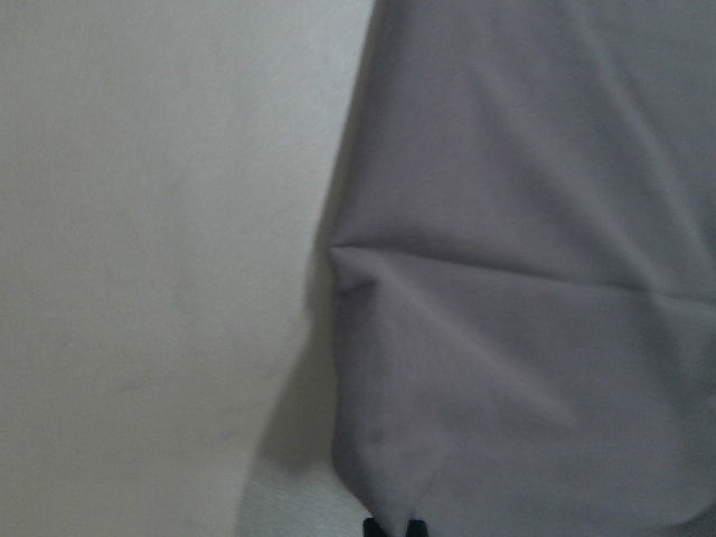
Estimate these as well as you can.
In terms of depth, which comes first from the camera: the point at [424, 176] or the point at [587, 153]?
point at [424, 176]
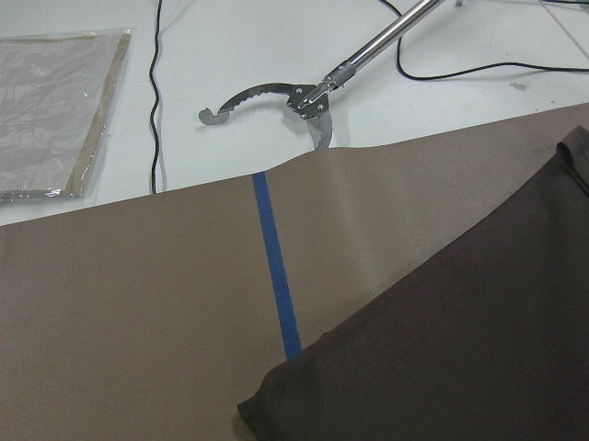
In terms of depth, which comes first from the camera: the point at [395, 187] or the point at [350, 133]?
point at [395, 187]
